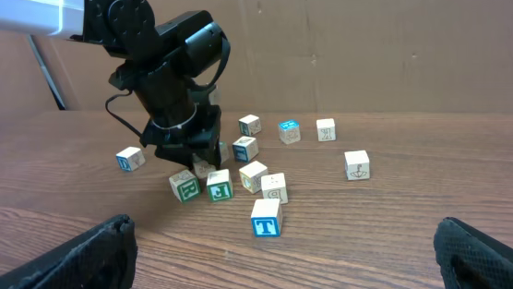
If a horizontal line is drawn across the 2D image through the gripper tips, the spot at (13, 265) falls below it.
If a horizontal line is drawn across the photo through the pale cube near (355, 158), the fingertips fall below it.
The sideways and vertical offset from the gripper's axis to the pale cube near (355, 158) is 8.4 centimeters right and 14.5 centimeters down.
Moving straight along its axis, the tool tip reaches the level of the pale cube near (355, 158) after 28.2 centimeters.
